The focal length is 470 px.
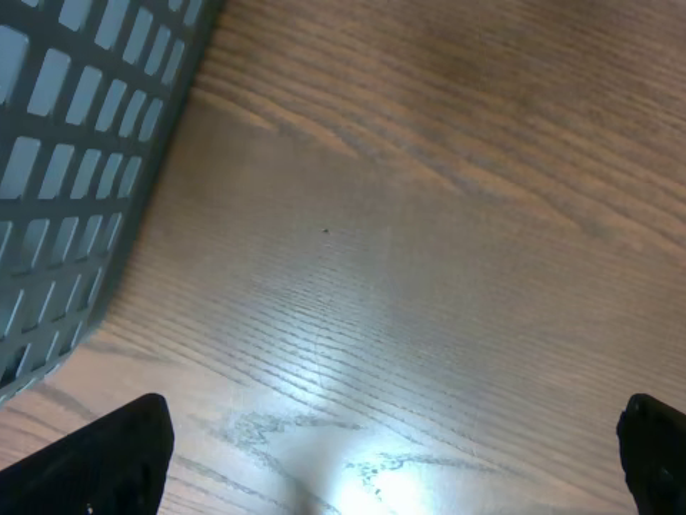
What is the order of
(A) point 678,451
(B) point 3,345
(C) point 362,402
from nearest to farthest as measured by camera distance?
1. (A) point 678,451
2. (B) point 3,345
3. (C) point 362,402

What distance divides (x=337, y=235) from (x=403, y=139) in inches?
3.16

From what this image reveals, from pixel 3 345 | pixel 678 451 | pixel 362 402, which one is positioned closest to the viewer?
pixel 678 451

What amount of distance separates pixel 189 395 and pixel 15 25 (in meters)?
0.261

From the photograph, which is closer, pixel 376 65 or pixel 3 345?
pixel 3 345

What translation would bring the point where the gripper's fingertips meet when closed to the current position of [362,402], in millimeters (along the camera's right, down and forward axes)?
(6, 71, 242)

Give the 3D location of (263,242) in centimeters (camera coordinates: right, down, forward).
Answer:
(-5.5, -1.1, 33.7)

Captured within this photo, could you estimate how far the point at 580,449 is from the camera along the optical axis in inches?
12.49

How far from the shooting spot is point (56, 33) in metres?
0.184

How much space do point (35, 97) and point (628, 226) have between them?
33.4cm

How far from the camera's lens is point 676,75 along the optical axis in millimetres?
288

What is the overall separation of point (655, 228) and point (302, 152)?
24.9 cm

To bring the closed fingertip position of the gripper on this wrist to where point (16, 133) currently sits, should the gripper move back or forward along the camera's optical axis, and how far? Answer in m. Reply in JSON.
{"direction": "forward", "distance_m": 0.093}

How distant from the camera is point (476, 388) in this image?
0.324m

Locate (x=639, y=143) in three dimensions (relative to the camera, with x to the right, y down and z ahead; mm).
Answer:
(201, -77, 294)

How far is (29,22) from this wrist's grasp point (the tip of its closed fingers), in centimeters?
18.1

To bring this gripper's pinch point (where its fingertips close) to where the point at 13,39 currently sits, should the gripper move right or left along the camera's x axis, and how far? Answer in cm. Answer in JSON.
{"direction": "left", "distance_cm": 11.9}

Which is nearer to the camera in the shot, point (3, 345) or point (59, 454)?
point (59, 454)

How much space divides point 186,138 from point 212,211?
2.12 inches

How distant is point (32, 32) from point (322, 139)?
7.02 inches

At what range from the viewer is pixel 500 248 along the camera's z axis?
1.029 ft

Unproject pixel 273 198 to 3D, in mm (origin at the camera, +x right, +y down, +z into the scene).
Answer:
(-48, -42, 333)

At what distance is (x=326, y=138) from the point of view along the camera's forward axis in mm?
324

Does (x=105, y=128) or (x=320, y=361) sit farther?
(x=320, y=361)

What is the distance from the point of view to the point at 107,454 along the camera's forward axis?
80 millimetres

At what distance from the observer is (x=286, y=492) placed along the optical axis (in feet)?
1.152

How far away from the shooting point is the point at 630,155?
0.971ft
